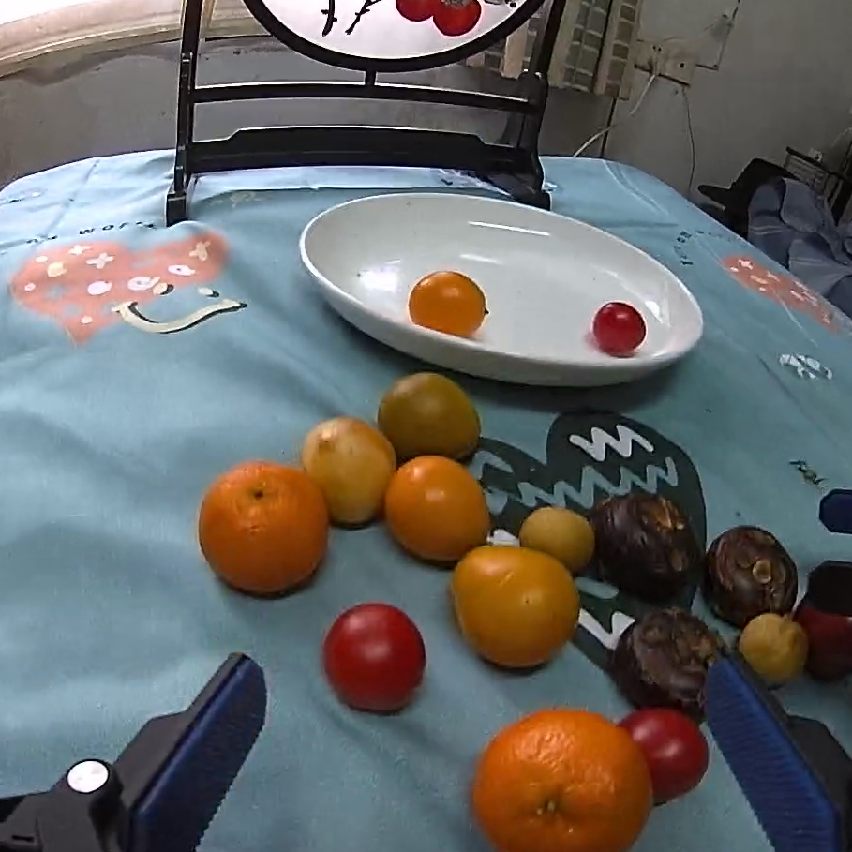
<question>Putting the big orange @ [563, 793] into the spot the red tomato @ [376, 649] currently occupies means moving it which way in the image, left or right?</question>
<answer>left</answer>
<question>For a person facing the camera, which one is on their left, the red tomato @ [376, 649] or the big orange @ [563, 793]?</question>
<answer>the big orange</answer>
